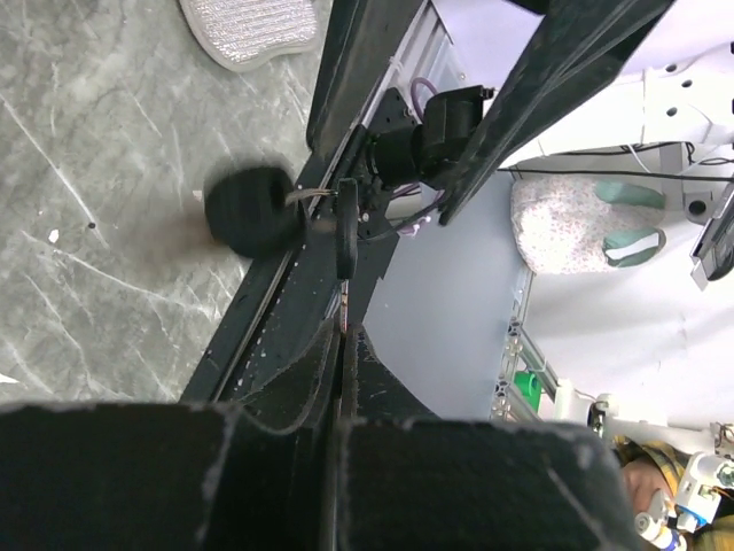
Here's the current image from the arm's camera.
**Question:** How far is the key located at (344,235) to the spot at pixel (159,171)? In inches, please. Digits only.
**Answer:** 10.5

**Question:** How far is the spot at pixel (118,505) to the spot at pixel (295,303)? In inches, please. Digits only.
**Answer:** 16.0

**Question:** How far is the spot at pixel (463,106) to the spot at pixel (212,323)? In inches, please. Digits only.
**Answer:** 11.9

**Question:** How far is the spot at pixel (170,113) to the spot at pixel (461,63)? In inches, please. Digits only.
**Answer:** 20.6

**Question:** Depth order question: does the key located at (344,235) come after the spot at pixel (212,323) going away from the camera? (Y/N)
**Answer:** N

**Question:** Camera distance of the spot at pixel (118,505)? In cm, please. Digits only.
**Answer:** 3.0

